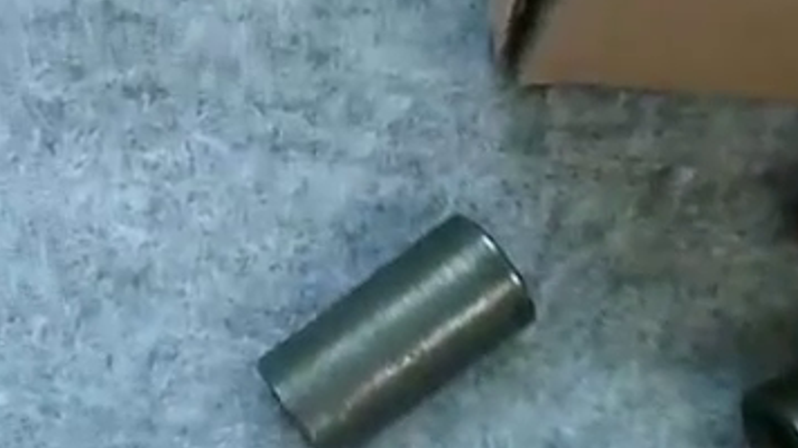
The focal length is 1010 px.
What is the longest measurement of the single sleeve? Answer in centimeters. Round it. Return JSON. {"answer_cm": 3}
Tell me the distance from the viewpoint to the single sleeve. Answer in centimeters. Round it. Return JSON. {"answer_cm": 13}
